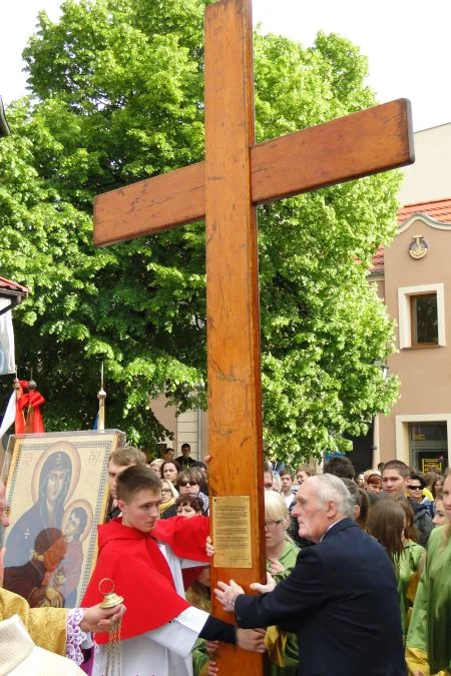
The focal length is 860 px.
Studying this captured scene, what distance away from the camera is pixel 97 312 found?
623 inches

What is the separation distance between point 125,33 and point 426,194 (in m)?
12.3

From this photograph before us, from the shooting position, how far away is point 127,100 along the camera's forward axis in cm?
1705

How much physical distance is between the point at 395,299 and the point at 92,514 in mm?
17955

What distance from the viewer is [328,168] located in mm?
3619

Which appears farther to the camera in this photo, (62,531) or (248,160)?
(62,531)

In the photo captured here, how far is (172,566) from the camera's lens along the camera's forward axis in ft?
13.6

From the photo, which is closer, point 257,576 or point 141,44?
point 257,576

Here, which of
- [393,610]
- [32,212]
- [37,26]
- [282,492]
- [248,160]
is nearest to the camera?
[393,610]

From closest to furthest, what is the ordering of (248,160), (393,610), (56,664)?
1. (56,664)
2. (393,610)
3. (248,160)

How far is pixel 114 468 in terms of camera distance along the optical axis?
213 inches

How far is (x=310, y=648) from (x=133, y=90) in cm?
1486

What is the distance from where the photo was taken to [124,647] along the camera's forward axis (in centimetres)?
390

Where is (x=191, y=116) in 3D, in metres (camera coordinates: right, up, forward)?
(-0.64, 4.21, 16.39)

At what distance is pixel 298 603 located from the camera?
10.5ft

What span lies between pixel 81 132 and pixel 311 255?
5240 mm

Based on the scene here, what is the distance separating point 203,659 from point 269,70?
1493 cm

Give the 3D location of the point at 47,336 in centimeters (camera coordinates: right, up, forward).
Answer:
(-346, 2, 1677)

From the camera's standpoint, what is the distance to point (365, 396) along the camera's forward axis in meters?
18.3

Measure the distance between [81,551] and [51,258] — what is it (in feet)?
34.1

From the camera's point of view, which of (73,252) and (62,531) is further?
(73,252)

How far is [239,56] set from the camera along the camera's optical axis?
3869mm

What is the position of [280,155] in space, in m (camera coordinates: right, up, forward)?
(0.24, 0.79, 3.75)
